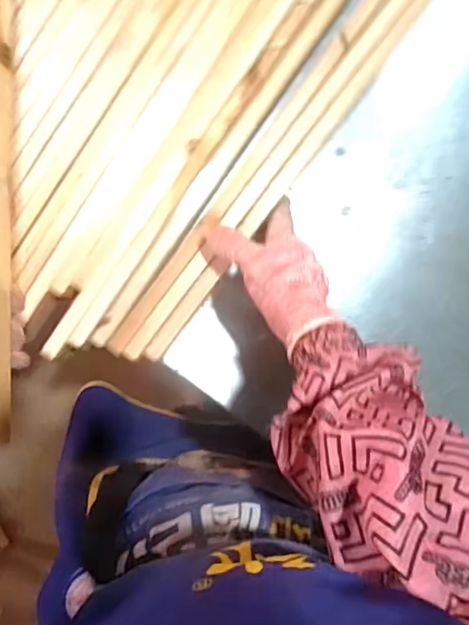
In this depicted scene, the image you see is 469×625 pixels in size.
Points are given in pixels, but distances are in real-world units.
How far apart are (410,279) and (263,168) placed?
20.6 cm

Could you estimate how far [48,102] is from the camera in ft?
1.667

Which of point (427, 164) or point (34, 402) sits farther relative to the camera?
point (34, 402)

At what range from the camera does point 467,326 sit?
0.605 meters

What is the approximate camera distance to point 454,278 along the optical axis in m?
0.599

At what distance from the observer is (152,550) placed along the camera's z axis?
0.415 metres

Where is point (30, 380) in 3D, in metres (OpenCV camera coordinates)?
(-0.463, 0.154, 1.195)

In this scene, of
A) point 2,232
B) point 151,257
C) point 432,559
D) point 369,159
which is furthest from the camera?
point 369,159

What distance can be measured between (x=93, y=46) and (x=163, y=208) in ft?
0.549

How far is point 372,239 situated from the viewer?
577mm

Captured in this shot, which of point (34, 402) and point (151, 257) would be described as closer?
point (151, 257)

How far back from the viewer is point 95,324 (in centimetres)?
49.9

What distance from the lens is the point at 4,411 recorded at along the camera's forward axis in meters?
0.379

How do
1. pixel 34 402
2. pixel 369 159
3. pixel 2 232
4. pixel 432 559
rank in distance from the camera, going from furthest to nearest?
pixel 34 402 → pixel 369 159 → pixel 2 232 → pixel 432 559

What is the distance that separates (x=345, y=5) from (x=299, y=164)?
0.493ft

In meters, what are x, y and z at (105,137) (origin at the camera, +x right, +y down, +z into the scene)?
(-0.123, -0.166, 0.512)

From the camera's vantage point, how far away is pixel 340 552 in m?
0.329

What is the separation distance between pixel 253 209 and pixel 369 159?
15.1cm

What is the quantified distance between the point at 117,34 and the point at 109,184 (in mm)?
142

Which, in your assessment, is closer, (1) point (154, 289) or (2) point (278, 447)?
(2) point (278, 447)

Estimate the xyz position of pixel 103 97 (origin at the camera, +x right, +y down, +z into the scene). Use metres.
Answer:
(-0.125, -0.204, 0.514)

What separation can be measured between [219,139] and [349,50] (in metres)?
0.149

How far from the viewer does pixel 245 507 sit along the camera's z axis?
17.08 inches
